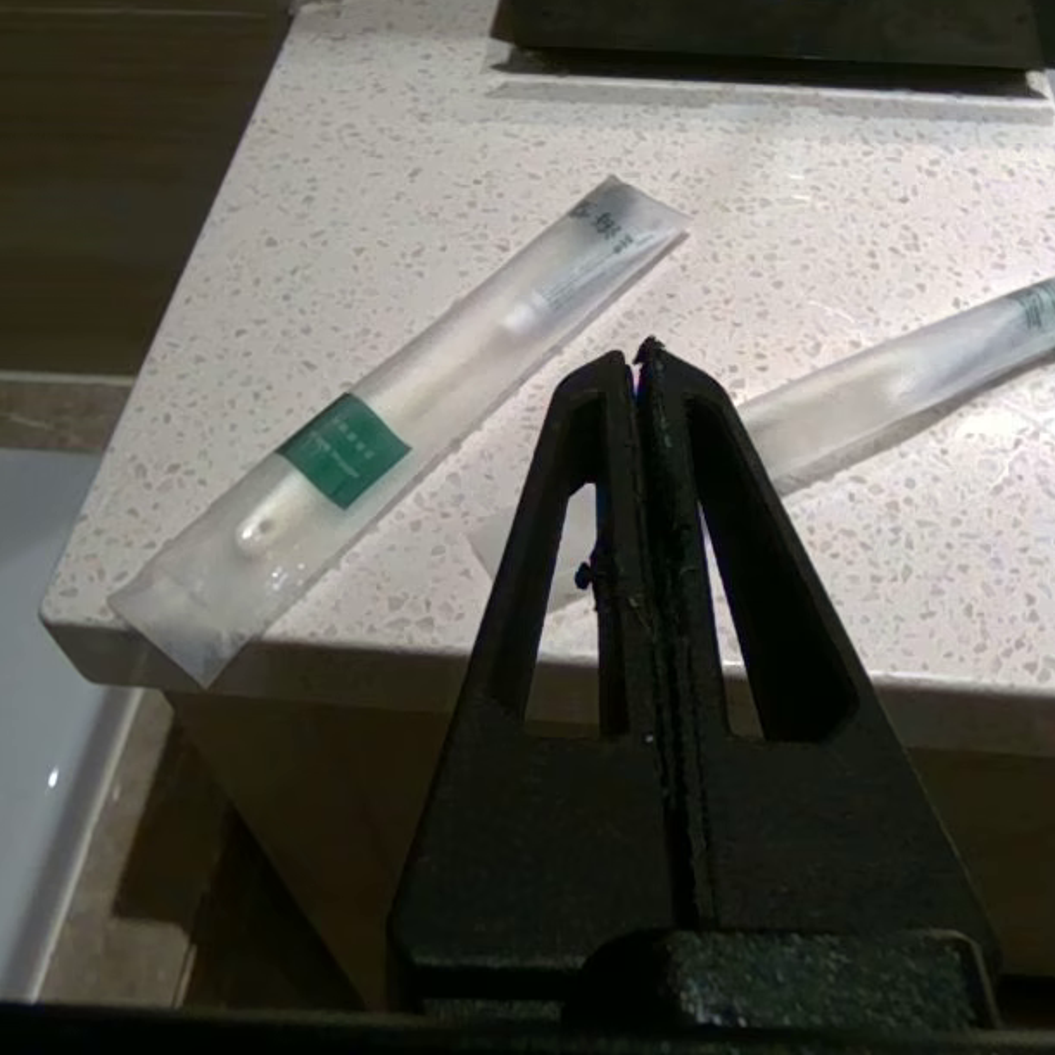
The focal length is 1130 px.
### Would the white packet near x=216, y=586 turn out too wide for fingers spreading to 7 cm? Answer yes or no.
no

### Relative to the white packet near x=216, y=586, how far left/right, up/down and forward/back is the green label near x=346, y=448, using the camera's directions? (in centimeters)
3.2 to the right, 3.7 up and 1.5 forward

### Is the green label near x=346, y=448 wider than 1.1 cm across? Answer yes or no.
yes

